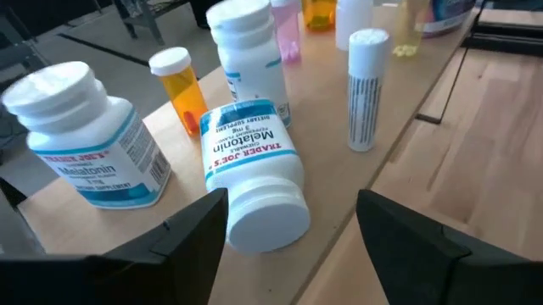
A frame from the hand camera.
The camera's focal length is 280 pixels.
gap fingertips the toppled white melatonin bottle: 3.3 centimetres
